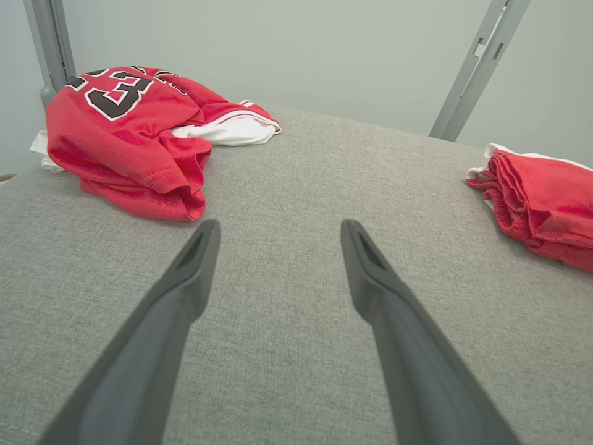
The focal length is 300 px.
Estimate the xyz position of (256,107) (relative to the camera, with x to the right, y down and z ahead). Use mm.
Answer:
(-56, -160, 410)

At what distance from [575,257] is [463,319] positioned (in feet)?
0.457

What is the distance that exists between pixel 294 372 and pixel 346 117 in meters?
0.724

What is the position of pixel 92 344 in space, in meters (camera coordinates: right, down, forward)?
(-0.118, 0.071, 0.165)

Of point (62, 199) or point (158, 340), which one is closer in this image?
point (158, 340)

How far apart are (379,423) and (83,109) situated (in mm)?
322

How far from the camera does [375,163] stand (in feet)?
1.187

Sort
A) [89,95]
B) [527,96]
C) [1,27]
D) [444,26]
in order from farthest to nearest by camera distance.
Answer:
1. [527,96]
2. [444,26]
3. [1,27]
4. [89,95]

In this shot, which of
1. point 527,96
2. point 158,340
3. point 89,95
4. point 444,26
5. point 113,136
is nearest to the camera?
point 158,340

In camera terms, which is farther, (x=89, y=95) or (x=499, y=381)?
(x=89, y=95)

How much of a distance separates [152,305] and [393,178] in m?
0.313

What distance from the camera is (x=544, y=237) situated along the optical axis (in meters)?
0.269

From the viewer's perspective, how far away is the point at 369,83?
0.740 meters

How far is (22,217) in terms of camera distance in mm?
216

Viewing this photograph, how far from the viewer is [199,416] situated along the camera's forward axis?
157mm

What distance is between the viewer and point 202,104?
0.354 metres

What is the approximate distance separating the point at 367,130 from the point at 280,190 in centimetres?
24.0

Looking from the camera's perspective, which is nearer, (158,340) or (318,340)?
(158,340)

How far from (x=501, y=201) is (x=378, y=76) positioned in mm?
532

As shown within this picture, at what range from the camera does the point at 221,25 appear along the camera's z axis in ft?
2.200

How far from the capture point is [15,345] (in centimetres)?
15.6

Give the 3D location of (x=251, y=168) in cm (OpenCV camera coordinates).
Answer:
(-4.6, -5.6, 30.7)

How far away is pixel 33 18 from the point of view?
0.555m
